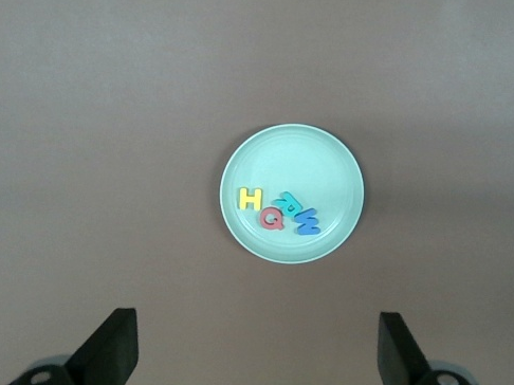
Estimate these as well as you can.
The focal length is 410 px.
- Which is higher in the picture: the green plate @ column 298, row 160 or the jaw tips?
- the green plate @ column 298, row 160
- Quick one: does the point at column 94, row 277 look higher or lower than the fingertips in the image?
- higher
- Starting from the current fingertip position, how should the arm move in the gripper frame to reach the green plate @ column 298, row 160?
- right by 1.2 in / up by 2.0 in / forward by 16.6 in
